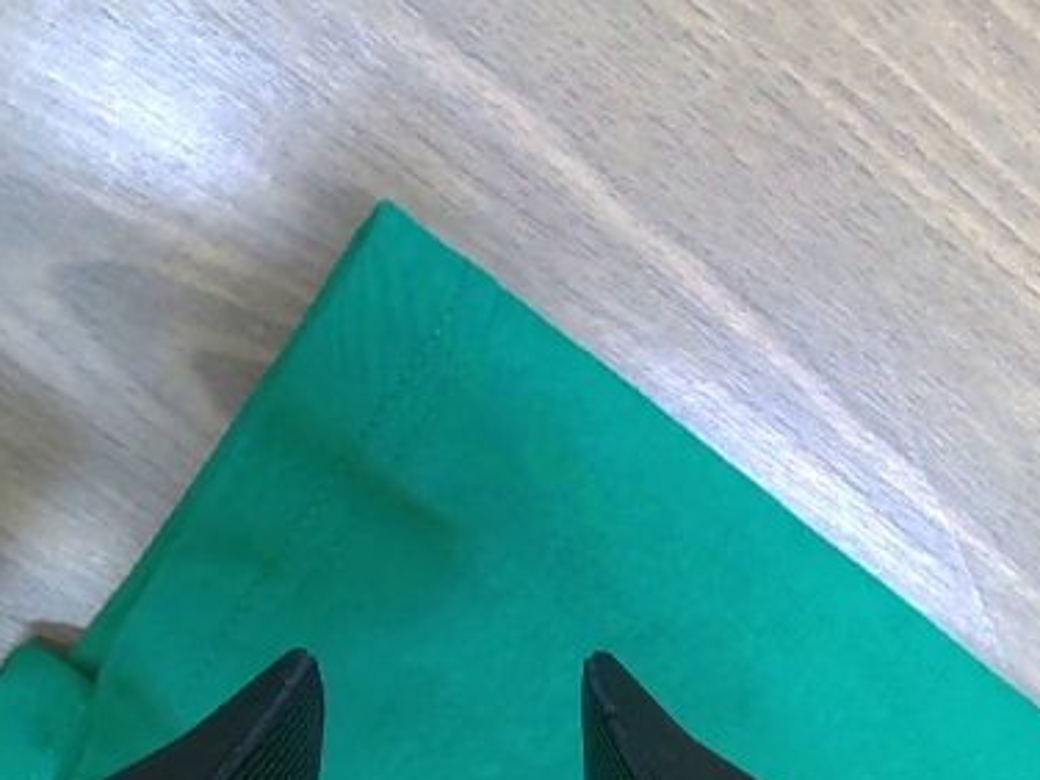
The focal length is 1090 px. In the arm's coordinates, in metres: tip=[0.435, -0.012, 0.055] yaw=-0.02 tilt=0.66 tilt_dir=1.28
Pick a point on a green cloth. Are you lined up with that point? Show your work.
Green cloth: at (443, 507)
Going straight down, the gripper lands at: (410, 604)
Offset right in the image ≈ 0.006 m
Offset up in the image ≈ 0.017 m
Image right, in the arm's axes = (cos(yaw), sin(yaw)) = (cos(-0.02), sin(-0.02)) = (1.000, -0.020)
Image up, in the arm's axes = (-sin(yaw), cos(yaw)) = (0.020, 1.000)
Move = offset right * image right + offset up * image up = 0.006 * (1.000, -0.020) + 0.017 * (0.020, 1.000) = (0.006, 0.017) m
Target = tip + move = (0.435, -0.012) + (0.006, 0.017) = (0.441, 0.005) m
Distance to move = sqrt(0.006^2 + 0.017^2) = 0.018 m
Lined up (within 0.02 m)? 0.018 < 0.02, so yes
